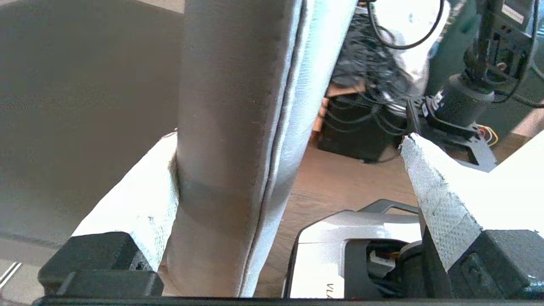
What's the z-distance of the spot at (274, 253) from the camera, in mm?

~807mm

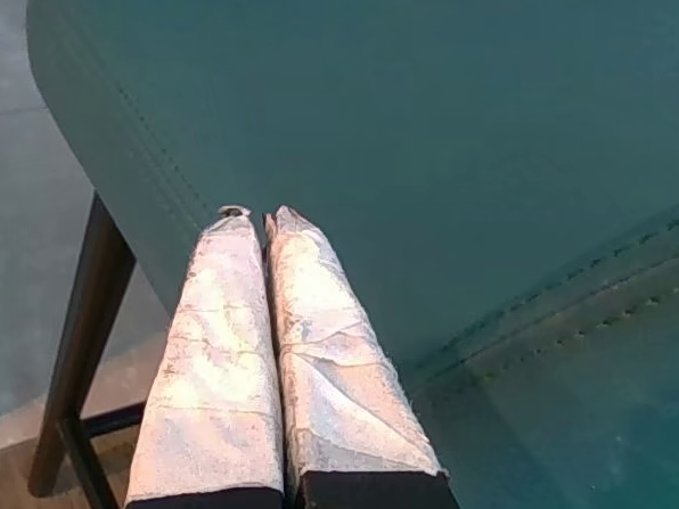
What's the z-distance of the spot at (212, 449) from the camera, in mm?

~81mm

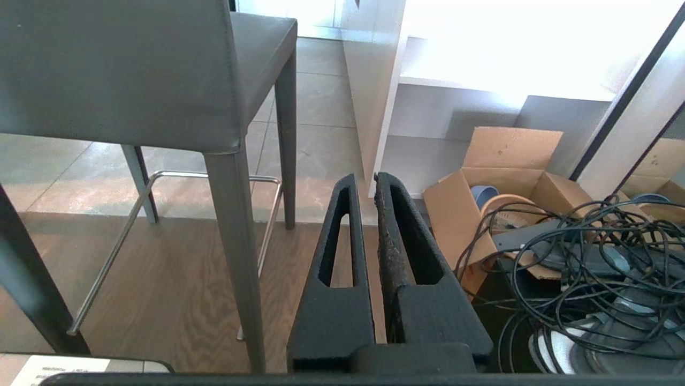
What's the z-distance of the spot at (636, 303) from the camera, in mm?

~507mm

